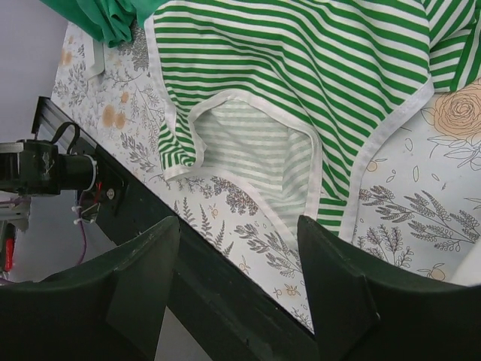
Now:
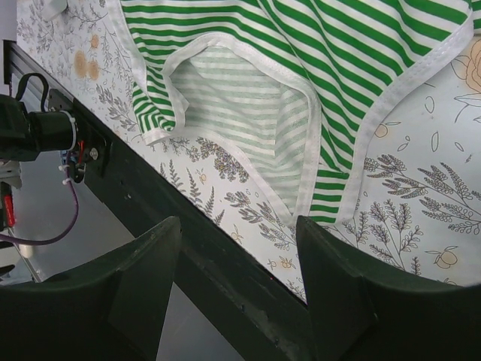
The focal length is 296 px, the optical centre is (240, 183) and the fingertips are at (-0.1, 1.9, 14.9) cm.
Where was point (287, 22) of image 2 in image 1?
[295, 79]
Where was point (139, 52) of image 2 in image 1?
[171, 101]
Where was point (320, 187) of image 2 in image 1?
[322, 213]
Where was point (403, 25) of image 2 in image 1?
[383, 83]
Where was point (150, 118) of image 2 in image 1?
[173, 156]
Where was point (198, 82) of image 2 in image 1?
[215, 129]
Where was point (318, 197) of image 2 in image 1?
[321, 222]
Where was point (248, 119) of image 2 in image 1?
[259, 158]
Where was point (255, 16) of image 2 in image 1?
[269, 77]
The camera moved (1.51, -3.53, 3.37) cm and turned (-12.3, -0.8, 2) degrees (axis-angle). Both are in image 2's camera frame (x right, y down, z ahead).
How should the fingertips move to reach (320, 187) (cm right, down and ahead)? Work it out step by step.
Match in image 1: (322, 213)
Lens distortion: small
Corrected for the turn = (322, 213) rotated by (12.3, 0.8, -2) degrees = (327, 146)
Shift in y = 146 - 187 = -41 px
Pixels from centre = 146 - 183 = -37 px
Depth = (focal length × move down - pixels from centre × move ahead) / shift = (296 × (-3.53) - (-37) × 3.37) / (-41) = (-1044.88 - (-124.69)) / (-41) = -920.19 / (-41) = 22.4 cm
Right of the camera = (x - centre x) × depth / focal length = (320 - 240) × 22.4 / 296 = 6.1 cm
Down from the camera = (y - centre y) × depth / focal length = (187 - 183) × 22.4 / 296 = 0.3 cm
From the fingertips = (right, down, depth) - fingertips = (6.1, 0.3, 22.4) - (-0.1, 1.9, 14.9) = (6.2, -1.6, 7.5) cm
Between the fingers? no
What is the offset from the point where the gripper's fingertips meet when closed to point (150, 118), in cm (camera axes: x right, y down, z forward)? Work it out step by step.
Match in image 1: (173, 156)
Lens distortion: small
Corrected for the turn = (173, 156) rotated by (12.3, 0.8, -2) degrees = (172, 92)
Shift in y = 92 - 118 = -26 px
Pixels from centre = 92 - 183 = -91 px
Depth = (focal length × move down - pixels from centre × move ahead) / shift = (296 × (-3.53) - (-91) × 3.37) / (-26) = (-1044.88 - (-306.67)) / (-26) = -738.21 / (-26) = 28.4 cm
Right of the camera = (x - centre x) × depth / focal length = (150 - 240) × 28.4 / 296 = -8.6 cm
Down from the camera = (y - centre y) × depth / focal length = (118 - 183) × 28.4 / 296 = -6.2 cm
From the fingertips = (right, down, depth) - fingertips = (-8.6, -6.2, 28.4) - (-0.1, 1.9, 14.9) = (-8.5, -8.1, 13.5) cm
Between the fingers? no
